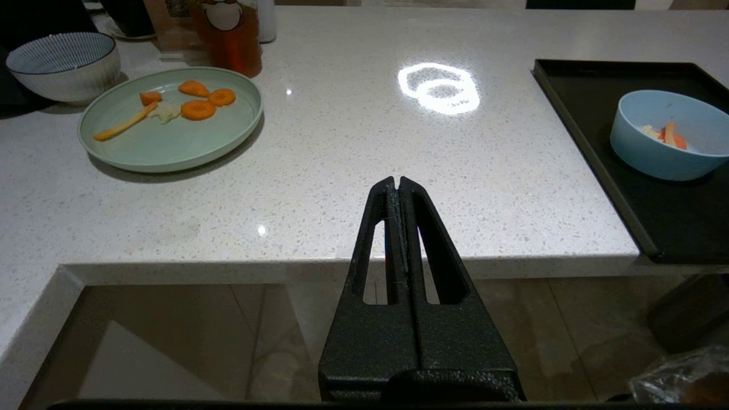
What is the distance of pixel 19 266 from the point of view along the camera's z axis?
32.2 centimetres

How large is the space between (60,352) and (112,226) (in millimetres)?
126

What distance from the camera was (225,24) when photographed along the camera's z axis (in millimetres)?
470

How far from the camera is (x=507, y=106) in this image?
0.508 m

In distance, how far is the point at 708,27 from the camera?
0.732 metres

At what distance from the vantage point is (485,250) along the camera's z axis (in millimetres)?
341

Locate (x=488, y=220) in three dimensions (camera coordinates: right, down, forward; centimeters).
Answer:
(12.2, 1.5, 36.7)

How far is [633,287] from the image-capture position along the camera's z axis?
4.386 feet

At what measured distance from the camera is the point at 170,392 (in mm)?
554

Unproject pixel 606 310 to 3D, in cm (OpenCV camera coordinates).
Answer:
(84.0, 36.8, 127.4)

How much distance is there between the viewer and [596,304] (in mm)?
1291

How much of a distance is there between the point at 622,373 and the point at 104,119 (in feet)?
4.733

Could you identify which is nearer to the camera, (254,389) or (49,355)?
(49,355)

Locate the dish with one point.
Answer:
(671,136)

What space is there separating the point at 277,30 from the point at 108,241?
18.97 inches

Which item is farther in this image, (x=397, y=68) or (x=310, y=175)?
(x=397, y=68)

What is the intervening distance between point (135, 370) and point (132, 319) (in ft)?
0.217

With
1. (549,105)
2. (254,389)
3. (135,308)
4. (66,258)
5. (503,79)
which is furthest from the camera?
(254,389)
